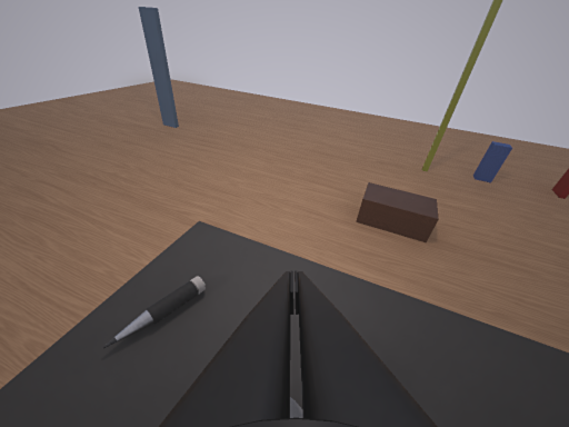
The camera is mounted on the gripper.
Operator: Estimate how far from the lens the marker near (161,308) is. Report lengths in millimetres. No need to be exact. Spell it out.
Robot: Two hundred thirty-six millimetres
Operator: which is deeper the spot at (101,280) or the spot at (30,353)
Robot: The spot at (101,280)
Operator: is the camera less than 100 millimetres away from the spot at (377,324)
Reply YES or NO.
Robot: NO
Operator: i need the depth for the spot at (300,190)
Report lengths in millimetres. No need to be exact. Spell it out.
Robot: Two thousand eighty-two millimetres
Operator: Report the point-to-point distance between the marker near (161,308) and the spot at (150,319). Report lengths in millimetres. No need to be exact. Spell it out.
Robot: Twelve millimetres
Operator: From the camera, how far is the spot at (150,319) in millimetres? No need to be exact. Spell it out.
Robot: Two hundred thirty millimetres
Operator: The spot at (300,190) is how far from the spot at (377,324) in millimetres? No need to be exact. Spell it out.
Robot: One thousand eight hundred fifty-one millimetres
Operator: Which object has the greater depth, the spot at (112,395) or the spot at (58,174)?
Robot: The spot at (58,174)
